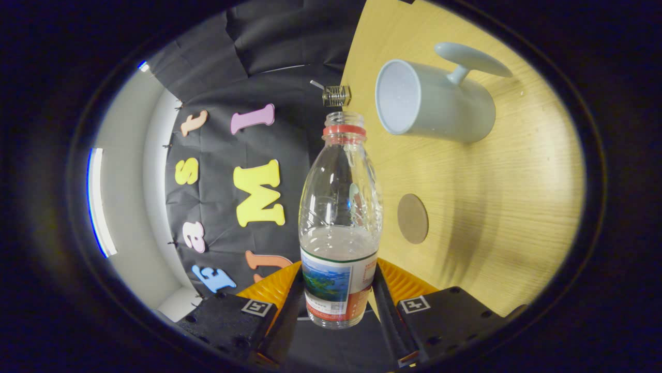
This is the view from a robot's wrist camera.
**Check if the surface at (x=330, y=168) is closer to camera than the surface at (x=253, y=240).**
Yep.

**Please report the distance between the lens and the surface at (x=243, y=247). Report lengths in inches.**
It's 30.7 inches away.

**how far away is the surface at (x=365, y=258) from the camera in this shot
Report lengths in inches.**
Somewhere near 3.9 inches.

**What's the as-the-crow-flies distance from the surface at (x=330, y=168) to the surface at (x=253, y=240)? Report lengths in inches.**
It's about 33.7 inches.

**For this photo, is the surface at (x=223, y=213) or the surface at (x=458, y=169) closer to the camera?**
The surface at (x=458, y=169) is nearer the lens.

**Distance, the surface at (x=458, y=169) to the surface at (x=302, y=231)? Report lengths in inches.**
I'd say 10.0 inches.

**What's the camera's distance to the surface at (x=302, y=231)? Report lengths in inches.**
It's roughly 4.3 inches from the lens.

